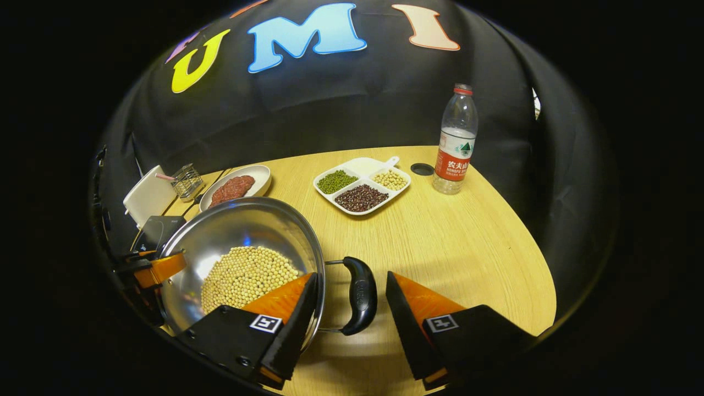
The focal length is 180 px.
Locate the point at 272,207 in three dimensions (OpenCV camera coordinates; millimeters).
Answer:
(-102, 7, 208)

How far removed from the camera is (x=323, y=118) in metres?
0.464

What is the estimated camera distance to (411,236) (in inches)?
9.39

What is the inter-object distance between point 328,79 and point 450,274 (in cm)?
56.1

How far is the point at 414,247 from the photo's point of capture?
22.3 cm

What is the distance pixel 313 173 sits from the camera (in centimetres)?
42.5

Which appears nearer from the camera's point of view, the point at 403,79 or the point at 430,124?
the point at 403,79

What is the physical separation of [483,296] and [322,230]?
25.6 cm

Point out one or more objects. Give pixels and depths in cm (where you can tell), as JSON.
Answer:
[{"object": "pot", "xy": [241, 226], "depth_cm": 23.2}, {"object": "black cap", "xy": [422, 169], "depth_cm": 38.4}, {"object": "water bottle", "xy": [455, 140]}]

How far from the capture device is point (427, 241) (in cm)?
22.7

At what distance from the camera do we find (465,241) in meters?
0.213

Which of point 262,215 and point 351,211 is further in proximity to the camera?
point 351,211

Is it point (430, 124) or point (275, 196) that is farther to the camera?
point (430, 124)

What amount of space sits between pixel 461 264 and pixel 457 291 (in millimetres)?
43

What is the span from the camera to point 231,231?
0.230 metres

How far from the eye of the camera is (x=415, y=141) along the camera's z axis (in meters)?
0.506

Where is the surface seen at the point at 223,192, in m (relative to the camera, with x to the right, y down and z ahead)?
(-0.328, -0.027, 0.357)

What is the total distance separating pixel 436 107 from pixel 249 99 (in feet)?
1.894
